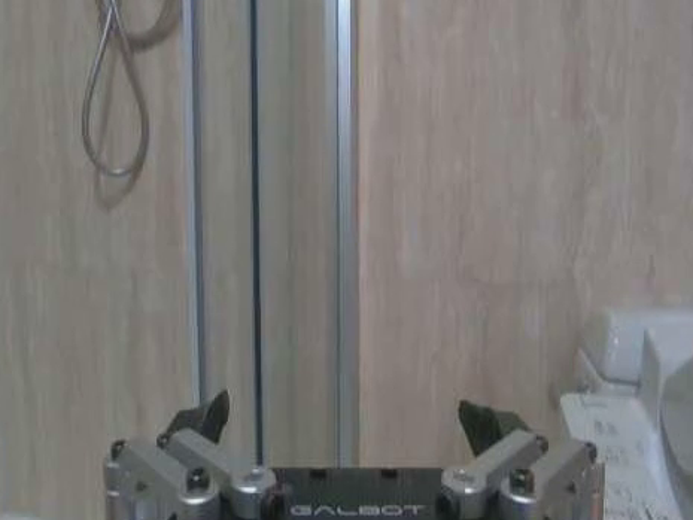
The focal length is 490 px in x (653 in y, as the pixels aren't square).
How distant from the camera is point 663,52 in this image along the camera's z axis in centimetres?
74.1

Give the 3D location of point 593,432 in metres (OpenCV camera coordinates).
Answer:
(0.272, 0.143, 0.542)

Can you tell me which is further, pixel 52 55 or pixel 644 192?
pixel 52 55

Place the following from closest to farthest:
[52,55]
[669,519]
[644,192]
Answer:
[669,519] → [644,192] → [52,55]

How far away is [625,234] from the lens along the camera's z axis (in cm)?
76.7

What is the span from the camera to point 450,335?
82.7cm

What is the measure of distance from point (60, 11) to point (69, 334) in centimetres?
47.9

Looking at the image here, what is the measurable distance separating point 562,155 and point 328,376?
467mm

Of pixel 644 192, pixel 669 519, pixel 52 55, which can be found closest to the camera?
pixel 669 519

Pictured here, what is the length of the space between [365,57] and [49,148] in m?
0.640

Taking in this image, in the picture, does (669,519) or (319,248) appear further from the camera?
(319,248)

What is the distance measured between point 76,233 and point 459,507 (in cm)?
99.3

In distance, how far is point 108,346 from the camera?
935 mm

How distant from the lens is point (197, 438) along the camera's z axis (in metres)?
0.145

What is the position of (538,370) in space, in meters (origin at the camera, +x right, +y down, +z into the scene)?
(0.311, 0.135, 0.799)

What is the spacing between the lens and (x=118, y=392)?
937 millimetres

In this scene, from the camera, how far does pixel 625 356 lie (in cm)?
62.9

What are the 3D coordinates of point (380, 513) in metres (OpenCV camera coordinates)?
(0.008, 0.048, 0.122)

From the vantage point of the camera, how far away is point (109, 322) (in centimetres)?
93.0

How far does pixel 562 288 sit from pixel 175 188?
68.4cm

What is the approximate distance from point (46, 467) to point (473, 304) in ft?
2.948

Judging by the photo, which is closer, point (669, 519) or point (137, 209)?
point (669, 519)

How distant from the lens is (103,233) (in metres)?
0.922
